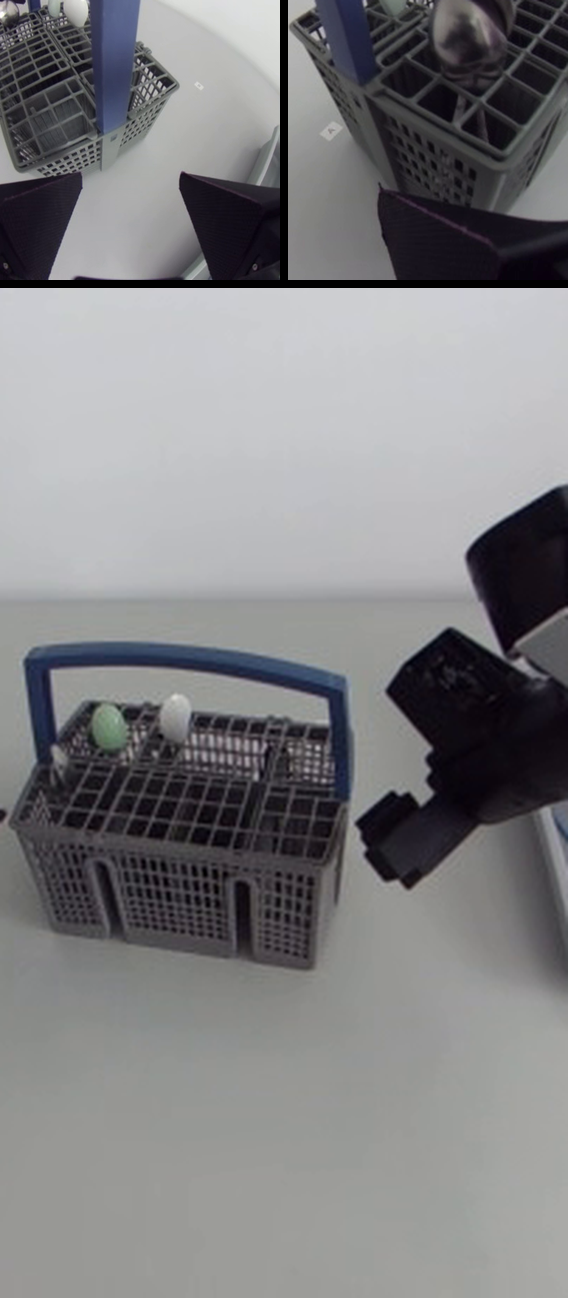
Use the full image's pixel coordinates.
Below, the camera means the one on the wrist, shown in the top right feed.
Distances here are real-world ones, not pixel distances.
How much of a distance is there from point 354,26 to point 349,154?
6.11 inches

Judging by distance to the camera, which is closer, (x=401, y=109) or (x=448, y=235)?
(x=448, y=235)

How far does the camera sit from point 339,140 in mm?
247

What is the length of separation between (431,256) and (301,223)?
0.548ft

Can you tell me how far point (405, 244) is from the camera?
8.8cm

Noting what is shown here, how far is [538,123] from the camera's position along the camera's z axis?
100 mm

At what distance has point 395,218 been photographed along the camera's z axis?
97 mm

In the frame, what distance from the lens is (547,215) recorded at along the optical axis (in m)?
0.196

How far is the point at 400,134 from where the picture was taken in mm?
131

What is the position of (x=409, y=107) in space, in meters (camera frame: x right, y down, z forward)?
(-0.007, -0.013, 0.114)

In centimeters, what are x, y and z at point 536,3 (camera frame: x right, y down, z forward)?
(6.3, -6.7, 13.7)

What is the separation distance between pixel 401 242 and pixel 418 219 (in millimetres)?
17

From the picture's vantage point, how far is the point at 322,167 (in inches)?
9.13

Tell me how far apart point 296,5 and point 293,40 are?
11.1 cm

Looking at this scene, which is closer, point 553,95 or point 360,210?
point 553,95

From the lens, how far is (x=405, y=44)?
12.9cm

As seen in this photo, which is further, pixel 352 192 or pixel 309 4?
pixel 309 4

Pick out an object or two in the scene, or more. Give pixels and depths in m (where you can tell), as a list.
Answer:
- metal spoon [470,18]
- basket [501,77]: 0.116 m
